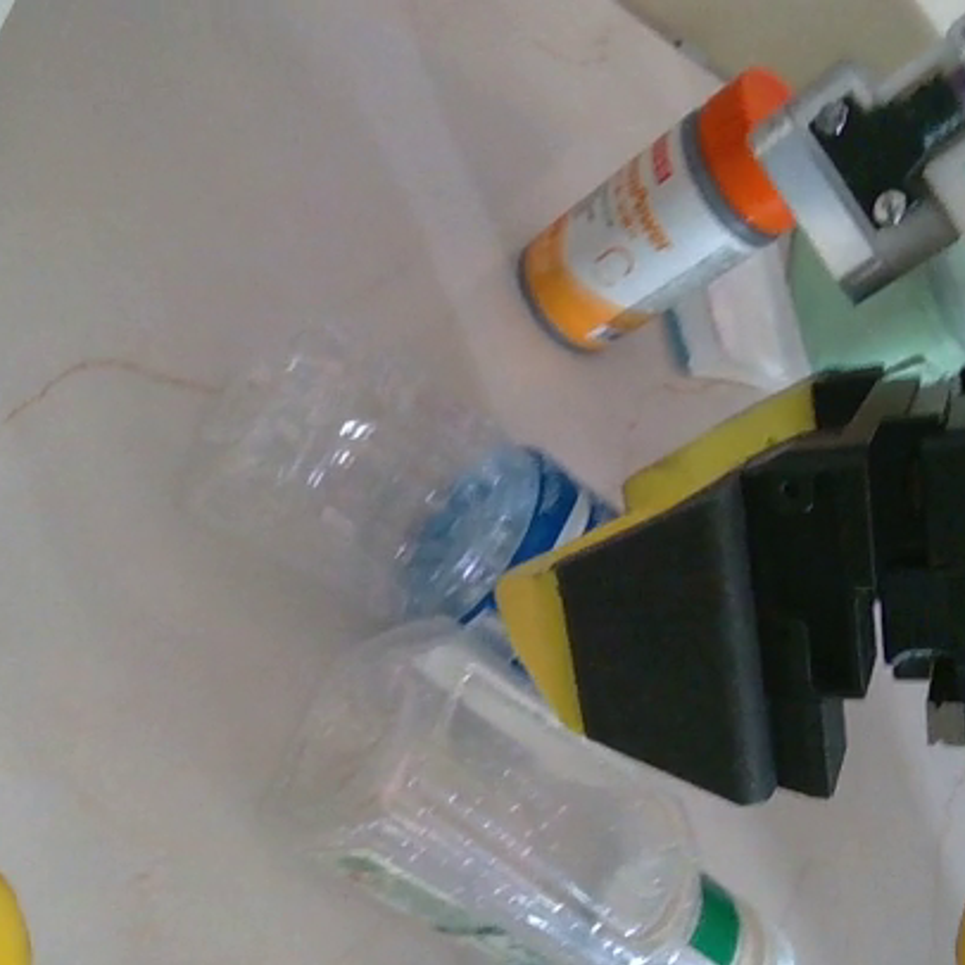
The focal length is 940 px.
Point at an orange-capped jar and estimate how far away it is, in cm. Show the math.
Location: (692, 203)
Edge pixels: (630, 161), (719, 275)
Apparent size = sqrt((719 - 630)^2 + (275 - 161)^2) = 145 px
Real size: about 5.0 cm
Distance from the camera = focal length * real size / apparent size = 940 * 5.0 / 145 = 32.4 cm
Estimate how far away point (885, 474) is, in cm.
16.3
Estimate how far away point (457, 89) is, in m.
0.377
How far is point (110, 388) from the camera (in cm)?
24.4
